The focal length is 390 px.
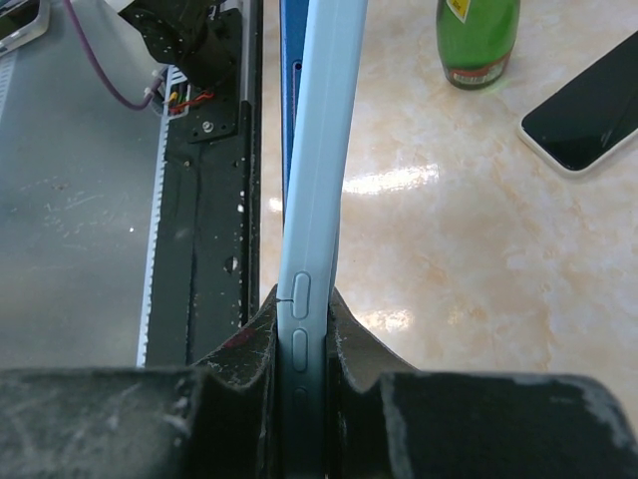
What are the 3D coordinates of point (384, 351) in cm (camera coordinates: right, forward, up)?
(1.5, 8.7, -2.4)

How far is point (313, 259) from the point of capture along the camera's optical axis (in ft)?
0.29

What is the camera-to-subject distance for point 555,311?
1.031 feet

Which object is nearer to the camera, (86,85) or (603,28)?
(603,28)

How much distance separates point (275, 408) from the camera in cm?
9.0

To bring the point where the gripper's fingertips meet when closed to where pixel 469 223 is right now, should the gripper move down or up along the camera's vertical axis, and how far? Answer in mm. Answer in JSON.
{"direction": "up", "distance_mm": 38}

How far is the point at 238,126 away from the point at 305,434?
1.430ft

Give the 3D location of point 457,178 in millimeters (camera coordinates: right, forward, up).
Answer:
(132, 373, 62)

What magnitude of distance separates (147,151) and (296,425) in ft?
1.66

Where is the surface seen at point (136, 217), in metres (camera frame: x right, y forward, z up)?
(-0.230, 0.488, 0.032)

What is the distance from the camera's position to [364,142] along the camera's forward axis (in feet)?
1.37

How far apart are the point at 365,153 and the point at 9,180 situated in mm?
556

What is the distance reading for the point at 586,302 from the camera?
30.9 centimetres

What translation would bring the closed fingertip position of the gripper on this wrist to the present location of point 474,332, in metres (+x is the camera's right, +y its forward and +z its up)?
(0.135, 0.181, -0.056)

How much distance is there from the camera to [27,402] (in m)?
0.03

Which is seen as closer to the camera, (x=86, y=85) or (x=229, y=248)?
(x=229, y=248)

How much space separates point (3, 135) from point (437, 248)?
2.319 feet

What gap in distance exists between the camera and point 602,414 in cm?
3.2

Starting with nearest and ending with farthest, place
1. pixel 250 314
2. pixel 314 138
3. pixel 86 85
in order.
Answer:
pixel 314 138 < pixel 250 314 < pixel 86 85

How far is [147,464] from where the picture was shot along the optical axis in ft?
0.10

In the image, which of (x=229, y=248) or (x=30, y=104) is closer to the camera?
(x=229, y=248)

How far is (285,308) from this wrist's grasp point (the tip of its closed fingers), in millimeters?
59

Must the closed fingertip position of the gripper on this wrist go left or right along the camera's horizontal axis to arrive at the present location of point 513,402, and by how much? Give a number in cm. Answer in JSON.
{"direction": "right", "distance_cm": 2.0}

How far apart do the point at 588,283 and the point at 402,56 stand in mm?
296

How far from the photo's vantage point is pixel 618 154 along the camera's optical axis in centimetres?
33.1

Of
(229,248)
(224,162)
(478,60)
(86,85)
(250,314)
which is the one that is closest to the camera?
(478,60)

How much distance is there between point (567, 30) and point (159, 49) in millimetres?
420
